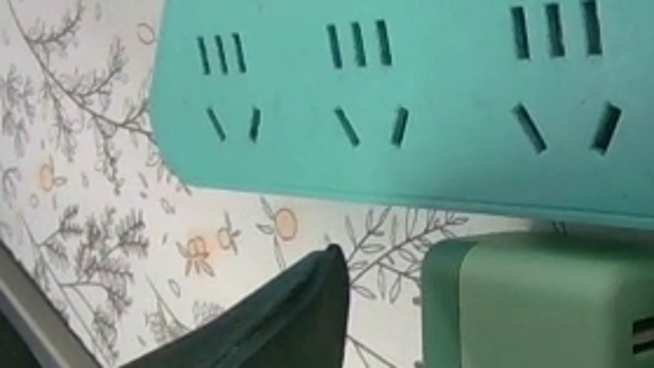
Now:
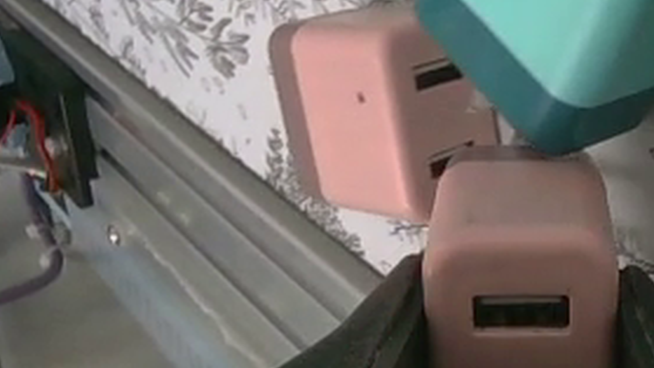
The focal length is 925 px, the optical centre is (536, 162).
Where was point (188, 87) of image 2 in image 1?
out of view
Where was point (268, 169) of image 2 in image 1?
out of view
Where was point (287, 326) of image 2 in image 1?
out of view
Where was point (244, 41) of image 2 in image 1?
out of view
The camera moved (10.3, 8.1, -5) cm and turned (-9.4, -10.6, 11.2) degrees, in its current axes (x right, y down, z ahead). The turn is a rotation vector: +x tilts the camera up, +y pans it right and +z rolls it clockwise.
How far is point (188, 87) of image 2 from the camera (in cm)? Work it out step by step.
Same point in image 1: out of view, so can't triangulate
Estimated depth ≈ 31.7 cm
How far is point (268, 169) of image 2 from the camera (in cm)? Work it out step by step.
Same point in image 1: out of view, so can't triangulate
Estimated depth ≈ 28.7 cm
